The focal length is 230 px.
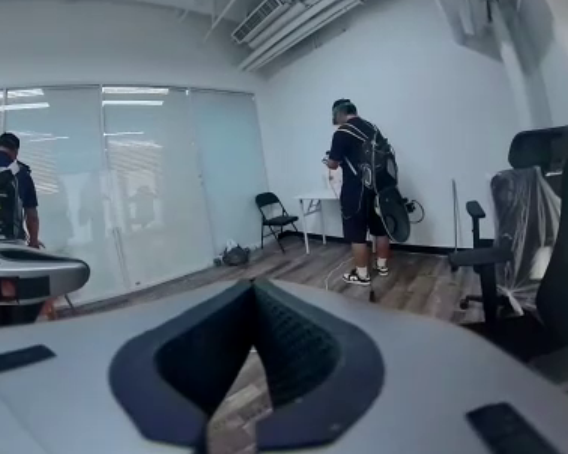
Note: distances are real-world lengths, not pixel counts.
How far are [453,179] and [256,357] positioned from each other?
2.186 metres

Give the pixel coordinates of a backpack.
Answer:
(2, 188)

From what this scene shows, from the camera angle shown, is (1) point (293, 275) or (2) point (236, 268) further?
(2) point (236, 268)

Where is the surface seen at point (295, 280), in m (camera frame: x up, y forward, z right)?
(-0.537, 2.346, 0.116)

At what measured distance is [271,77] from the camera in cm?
294.3

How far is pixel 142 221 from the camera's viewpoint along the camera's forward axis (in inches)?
90.34

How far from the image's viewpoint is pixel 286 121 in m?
3.013

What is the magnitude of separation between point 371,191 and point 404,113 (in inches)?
39.31

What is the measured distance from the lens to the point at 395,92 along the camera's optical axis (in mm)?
1952

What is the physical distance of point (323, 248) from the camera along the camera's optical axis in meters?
3.025

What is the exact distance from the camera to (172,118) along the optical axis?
2.307m

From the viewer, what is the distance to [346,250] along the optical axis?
283.7 centimetres

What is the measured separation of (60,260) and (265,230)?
3309mm

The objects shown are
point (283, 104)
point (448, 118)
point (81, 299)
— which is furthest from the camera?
point (283, 104)

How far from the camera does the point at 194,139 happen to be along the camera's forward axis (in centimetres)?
255.2

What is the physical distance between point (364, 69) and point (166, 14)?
2694mm

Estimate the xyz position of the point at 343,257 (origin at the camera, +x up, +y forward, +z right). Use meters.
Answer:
(-0.361, 2.653, 0.675)

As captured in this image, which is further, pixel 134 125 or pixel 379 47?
pixel 134 125
